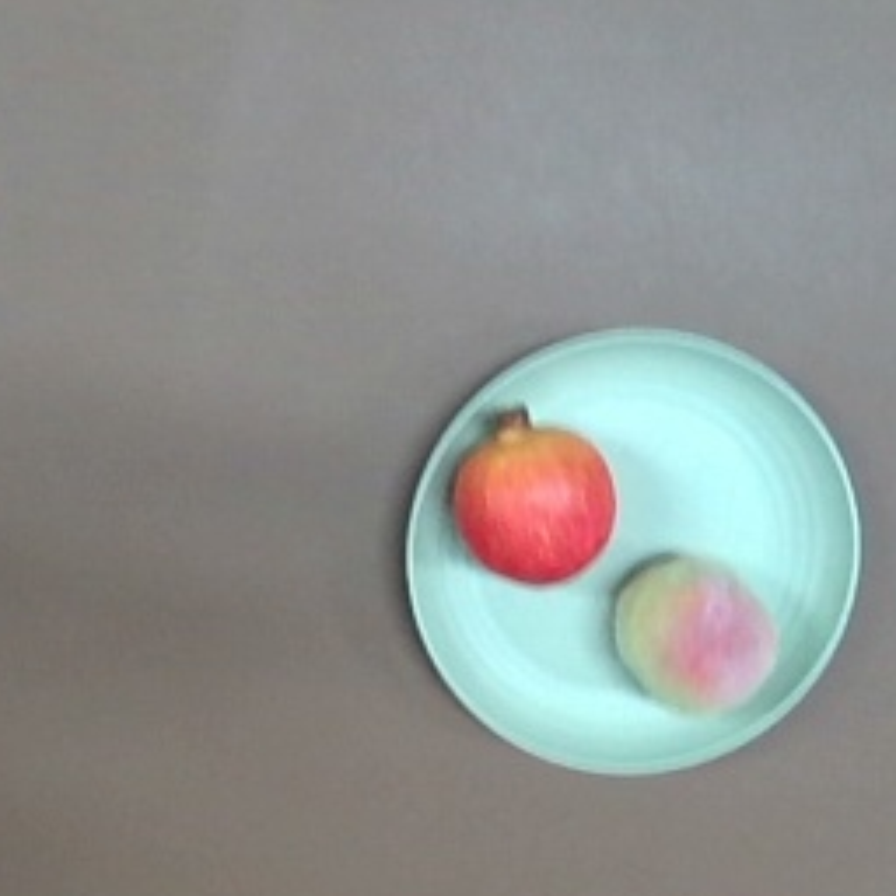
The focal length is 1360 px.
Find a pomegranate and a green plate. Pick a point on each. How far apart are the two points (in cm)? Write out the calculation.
Pomegranate: pixel (533, 505), depth: about 61.9 cm
Green plate: pixel (747, 414), depth: about 67.5 cm
Difference across the image: about 12.3 cm
Depth difference = 67.5 - 61.9 = 5.6 cm
Straight-line distance = sqrt(difference across the image^2 + depth difference^2) = sqrt(12.3^2 + 5.6^2) = 13.5 cm
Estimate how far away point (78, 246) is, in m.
0.680
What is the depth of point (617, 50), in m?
0.650
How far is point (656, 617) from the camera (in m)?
0.647
